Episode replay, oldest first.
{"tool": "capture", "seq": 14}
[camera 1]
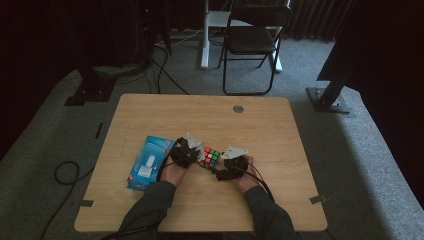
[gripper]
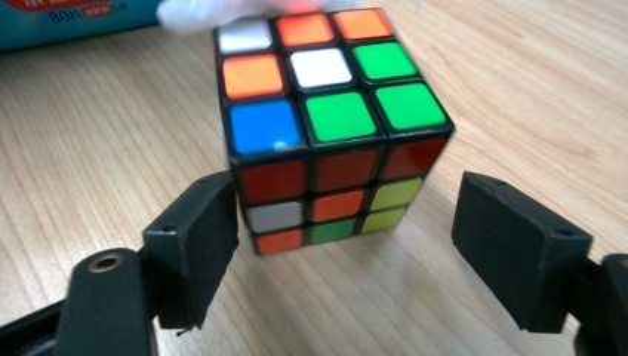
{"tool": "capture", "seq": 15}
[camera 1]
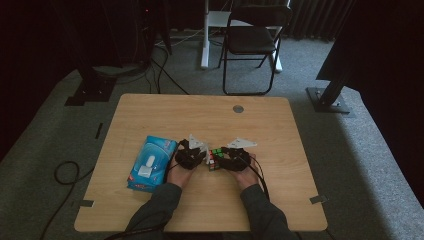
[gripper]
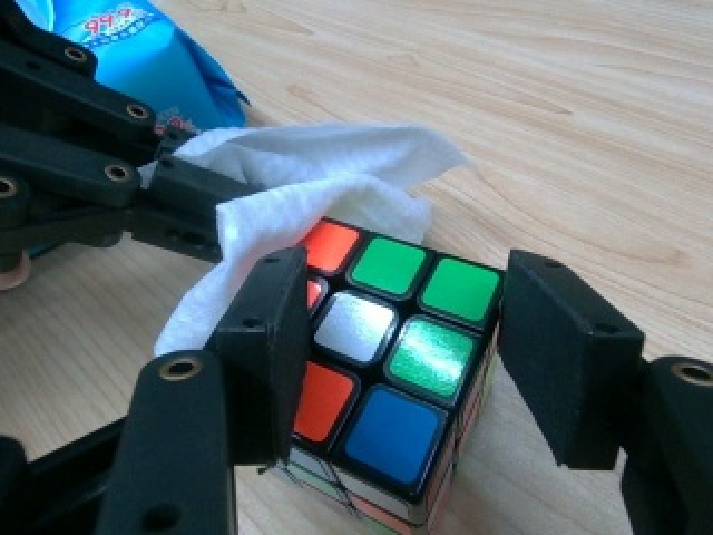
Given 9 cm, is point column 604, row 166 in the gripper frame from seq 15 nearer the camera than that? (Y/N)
N
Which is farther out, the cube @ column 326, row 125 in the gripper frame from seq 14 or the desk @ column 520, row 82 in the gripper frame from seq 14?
The desk
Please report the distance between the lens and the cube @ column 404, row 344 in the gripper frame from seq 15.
~9.0 cm
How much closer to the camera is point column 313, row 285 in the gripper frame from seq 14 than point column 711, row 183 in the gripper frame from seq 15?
8.4 cm
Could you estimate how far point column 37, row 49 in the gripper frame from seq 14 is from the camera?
~17.2 cm
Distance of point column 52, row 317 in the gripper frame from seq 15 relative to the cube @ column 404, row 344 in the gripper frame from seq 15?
~16.7 cm
